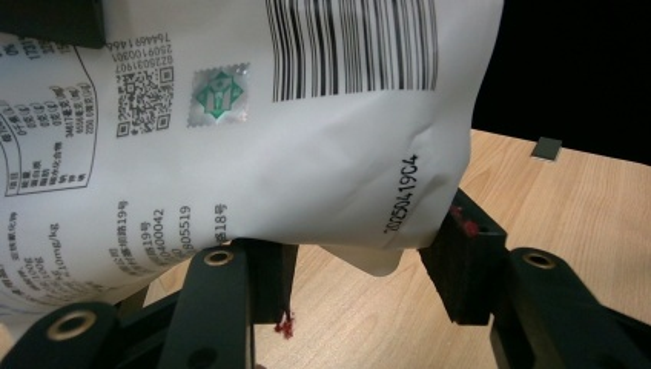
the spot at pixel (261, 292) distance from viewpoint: 7.1 cm.
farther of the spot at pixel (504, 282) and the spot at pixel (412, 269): The spot at pixel (412, 269).
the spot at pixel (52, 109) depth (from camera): 6.5 cm.
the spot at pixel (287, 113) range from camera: 5.9 cm.
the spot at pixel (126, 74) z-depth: 6.3 cm.
